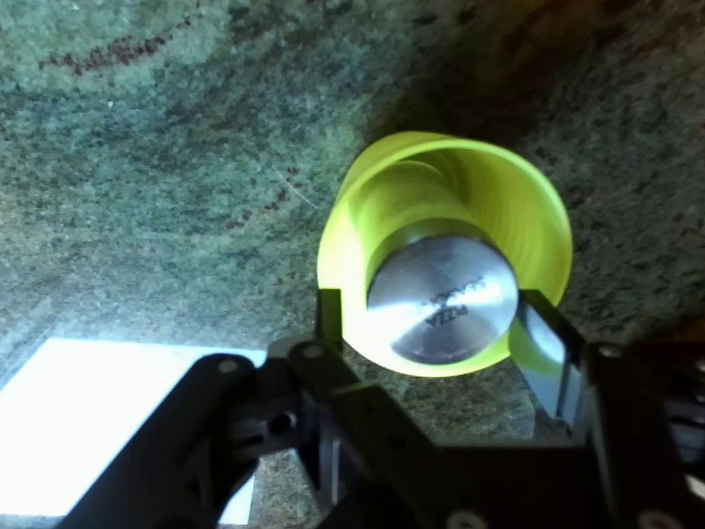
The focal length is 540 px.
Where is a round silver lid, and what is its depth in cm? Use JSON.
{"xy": [444, 283], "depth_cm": 15.1}
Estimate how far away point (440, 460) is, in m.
0.080
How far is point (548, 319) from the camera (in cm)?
14.5
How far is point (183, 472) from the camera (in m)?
0.087
